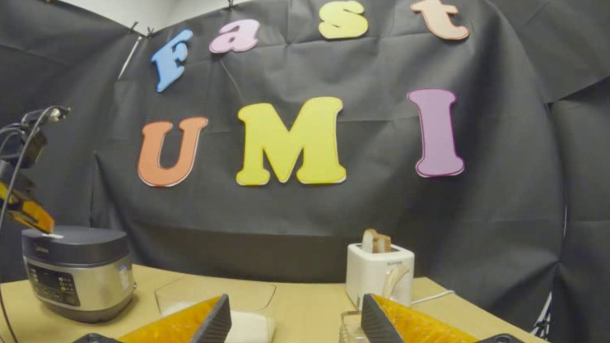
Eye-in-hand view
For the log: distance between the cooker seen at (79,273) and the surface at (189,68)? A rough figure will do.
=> About 104 cm
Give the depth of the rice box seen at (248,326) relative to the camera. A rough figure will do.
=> About 36 cm
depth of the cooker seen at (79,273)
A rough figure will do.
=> About 31 cm
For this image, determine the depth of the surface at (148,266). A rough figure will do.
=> About 87 cm
